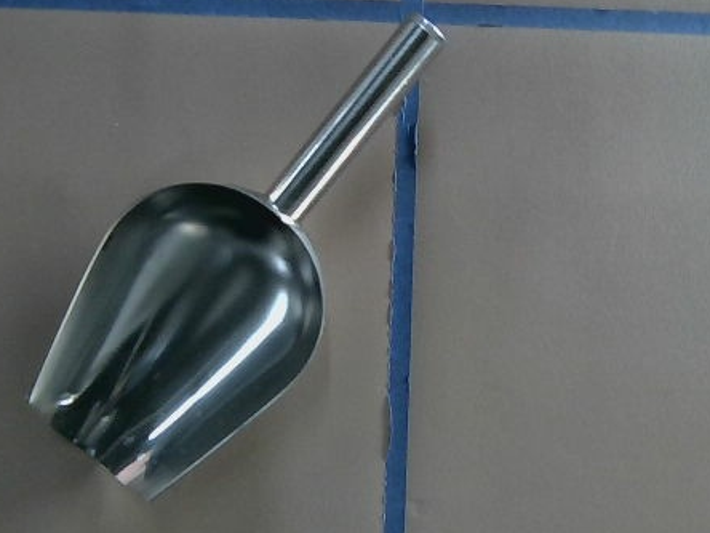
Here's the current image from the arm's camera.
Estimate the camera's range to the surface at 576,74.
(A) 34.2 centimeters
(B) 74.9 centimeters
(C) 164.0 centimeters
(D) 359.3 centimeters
(A)

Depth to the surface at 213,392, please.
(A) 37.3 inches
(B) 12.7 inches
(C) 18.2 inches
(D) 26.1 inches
(B)

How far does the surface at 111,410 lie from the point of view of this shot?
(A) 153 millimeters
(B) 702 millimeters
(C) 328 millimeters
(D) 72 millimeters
(C)

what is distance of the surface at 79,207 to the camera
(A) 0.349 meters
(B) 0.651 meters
(A)

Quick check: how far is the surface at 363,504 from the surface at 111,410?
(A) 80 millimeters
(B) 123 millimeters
(B)

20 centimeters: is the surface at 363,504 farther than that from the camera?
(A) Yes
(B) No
(A)

